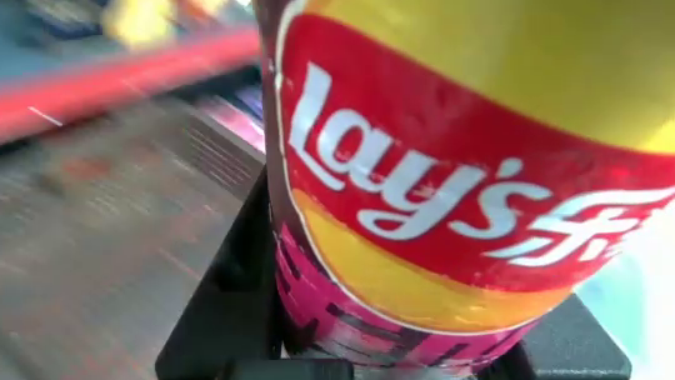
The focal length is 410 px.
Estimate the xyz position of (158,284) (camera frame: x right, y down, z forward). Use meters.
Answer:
(-0.211, 0.110, 0.487)

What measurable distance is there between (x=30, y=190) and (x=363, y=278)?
0.527m

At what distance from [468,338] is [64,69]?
56.2 centimetres

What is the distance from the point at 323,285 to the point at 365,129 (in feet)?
0.097

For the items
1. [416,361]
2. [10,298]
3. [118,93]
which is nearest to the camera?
[416,361]

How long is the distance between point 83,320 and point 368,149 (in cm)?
49.3

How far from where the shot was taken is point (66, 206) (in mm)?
495

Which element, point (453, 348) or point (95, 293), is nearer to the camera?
point (453, 348)

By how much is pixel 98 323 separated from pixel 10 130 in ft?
0.747

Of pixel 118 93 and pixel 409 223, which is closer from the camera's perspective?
pixel 409 223

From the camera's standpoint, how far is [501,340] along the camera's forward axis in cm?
7.0

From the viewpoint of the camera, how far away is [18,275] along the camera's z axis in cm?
43.9

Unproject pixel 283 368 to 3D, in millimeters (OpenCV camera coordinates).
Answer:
(-9, 30, 70)

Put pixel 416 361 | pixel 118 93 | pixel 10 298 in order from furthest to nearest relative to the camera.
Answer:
pixel 118 93, pixel 10 298, pixel 416 361

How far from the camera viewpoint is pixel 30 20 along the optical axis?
431mm

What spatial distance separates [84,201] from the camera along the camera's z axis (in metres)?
0.509

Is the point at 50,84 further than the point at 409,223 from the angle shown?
Yes

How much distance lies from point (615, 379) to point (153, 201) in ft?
1.847

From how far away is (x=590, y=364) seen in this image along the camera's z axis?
0.076m

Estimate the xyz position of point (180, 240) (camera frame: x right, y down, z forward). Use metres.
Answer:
(-0.203, 0.065, 0.532)

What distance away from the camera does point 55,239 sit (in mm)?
477

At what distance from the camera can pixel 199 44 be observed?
1.975 feet

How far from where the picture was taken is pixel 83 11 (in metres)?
0.461
